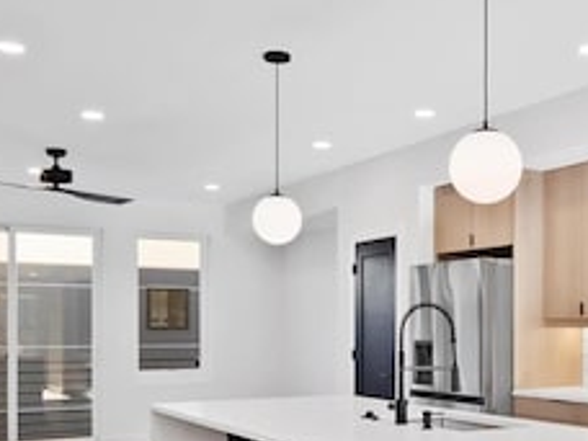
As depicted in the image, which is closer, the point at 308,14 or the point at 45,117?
the point at 308,14

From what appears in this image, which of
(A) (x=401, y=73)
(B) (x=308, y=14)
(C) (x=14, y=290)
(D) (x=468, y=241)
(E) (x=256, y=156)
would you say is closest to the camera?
(B) (x=308, y=14)

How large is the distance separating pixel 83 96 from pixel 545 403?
10.7 ft

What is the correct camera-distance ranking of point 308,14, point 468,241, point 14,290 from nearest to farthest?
1. point 308,14
2. point 468,241
3. point 14,290

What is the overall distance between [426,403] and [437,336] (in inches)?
18.6

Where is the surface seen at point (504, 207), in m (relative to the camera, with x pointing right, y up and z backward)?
(1.36, 0.08, -5.59)

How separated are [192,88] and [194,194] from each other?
3811 mm

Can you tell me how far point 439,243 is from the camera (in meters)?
6.20

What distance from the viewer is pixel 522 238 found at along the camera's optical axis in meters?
5.54

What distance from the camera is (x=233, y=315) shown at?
9791 millimetres

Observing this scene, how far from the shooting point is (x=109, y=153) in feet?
23.2

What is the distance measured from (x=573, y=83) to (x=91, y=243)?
580 centimetres

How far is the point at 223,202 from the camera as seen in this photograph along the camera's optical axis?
9553 millimetres

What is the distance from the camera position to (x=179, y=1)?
3.84m

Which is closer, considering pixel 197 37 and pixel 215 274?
pixel 197 37

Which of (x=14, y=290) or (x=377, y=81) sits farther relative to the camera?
(x=14, y=290)

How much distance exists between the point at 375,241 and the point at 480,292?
142 cm

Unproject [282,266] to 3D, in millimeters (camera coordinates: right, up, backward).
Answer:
(-113, -549, -10151)

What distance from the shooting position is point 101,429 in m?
9.00

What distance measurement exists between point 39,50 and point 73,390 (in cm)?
521

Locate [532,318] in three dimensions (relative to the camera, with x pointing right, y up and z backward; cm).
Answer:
(154, -63, -550)

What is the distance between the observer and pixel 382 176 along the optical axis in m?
6.78

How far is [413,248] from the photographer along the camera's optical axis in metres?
6.33
